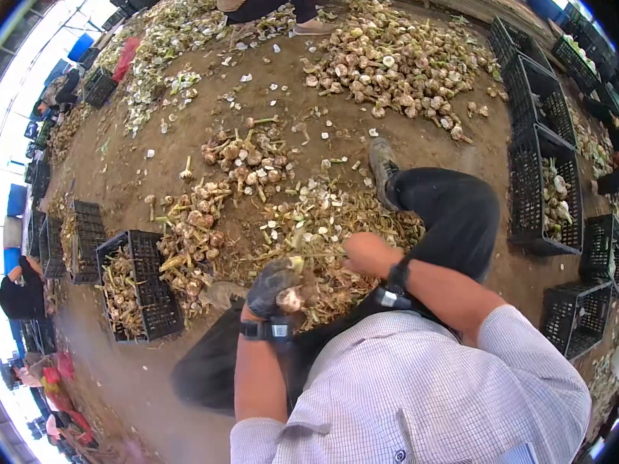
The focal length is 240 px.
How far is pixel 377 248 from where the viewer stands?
0.435m

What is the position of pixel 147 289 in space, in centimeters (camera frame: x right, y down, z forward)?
(-61.2, 21.4, 72.9)

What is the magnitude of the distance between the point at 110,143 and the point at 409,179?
1616 mm

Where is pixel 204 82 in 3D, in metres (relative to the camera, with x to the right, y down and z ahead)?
(-0.511, -0.746, 0.917)

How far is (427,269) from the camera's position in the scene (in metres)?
0.369

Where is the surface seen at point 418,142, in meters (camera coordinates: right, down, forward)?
(0.405, -0.334, 0.770)

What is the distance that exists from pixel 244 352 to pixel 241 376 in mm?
45

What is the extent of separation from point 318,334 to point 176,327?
0.709m

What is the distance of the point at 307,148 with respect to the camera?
85.4 cm

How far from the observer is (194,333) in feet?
2.717

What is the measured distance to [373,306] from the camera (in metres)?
0.422

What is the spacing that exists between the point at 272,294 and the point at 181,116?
1.046m

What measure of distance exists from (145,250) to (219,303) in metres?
0.369

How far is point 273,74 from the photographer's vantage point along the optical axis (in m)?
0.868

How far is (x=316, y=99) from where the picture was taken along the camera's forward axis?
0.844 m

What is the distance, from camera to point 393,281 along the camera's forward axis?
0.397m

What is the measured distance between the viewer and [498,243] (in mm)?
649
